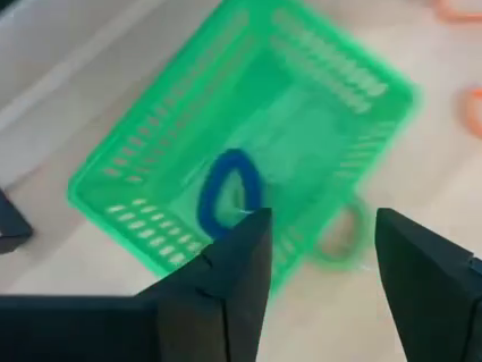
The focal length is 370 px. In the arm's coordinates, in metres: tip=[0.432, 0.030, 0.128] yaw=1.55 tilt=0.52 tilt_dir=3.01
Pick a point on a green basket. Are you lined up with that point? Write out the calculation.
Green basket: at (271, 89)
Where the gripper would land: (299, 224)
Offset right in the image ≈ -0.014 m
Offset up in the image ≈ 0.090 m
Image right, in the arm's axes = (cos(yaw), sin(yaw)) = (cos(1.55), sin(1.55)) = (0.021, 1.000)
Image up, in the arm's axes = (-sin(yaw), cos(yaw)) = (-1.000, 0.021)
Move = offset right × image right + offset up × image up = -0.014 × (0.021, 1.000) + 0.090 × (-1.000, 0.021) = (-0.090, -0.012) m
Goal = tip + move = (0.432, 0.030) + (-0.090, -0.012) = (0.342, 0.018) m
Length of the move = √((-0.090)² + (-0.012)²) = 0.091 m
Lined up (within 0.02 m)? 0.091 ≥ 0.02, so no
